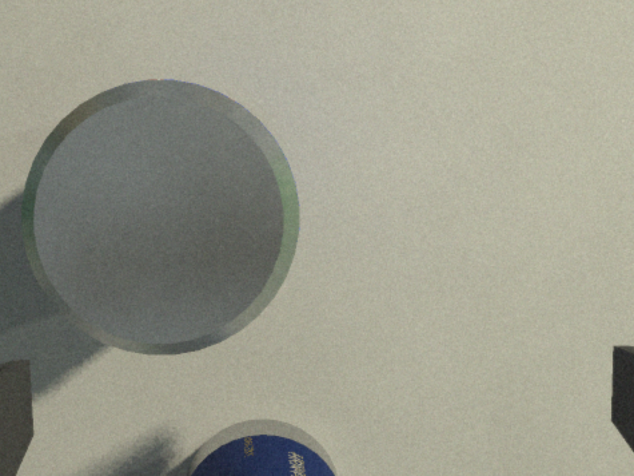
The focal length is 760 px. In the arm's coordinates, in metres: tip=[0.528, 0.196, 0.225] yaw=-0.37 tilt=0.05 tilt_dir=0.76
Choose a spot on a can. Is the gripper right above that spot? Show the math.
Can: pixel (160, 217)
Where the gripper would land: (282, 242)
Error right in the picture: about -0.034 m
Error up in the picture: about 0.029 m
Picture right, in the arm's axes = (cos(yaw), sin(yaw)) = (cos(-0.37), sin(-0.37)) = (0.932, -0.362)
Picture up, in the arm's axes = (-sin(yaw), cos(yaw)) = (0.362, 0.932)
Move = error right * picture right + error up * picture up = -0.034 * (0.932, -0.362) + 0.029 * (0.362, 0.932) = (-0.021, 0.039) m
New position = tip + move = (0.528, 0.196) + (-0.021, 0.039) = (0.507, 0.235) m
Length of the move = sqrt((-0.021)^2 + 0.039^2) = 0.044 m
Lined up (within 0.02 m)? 0.044 >= 0.02, so no
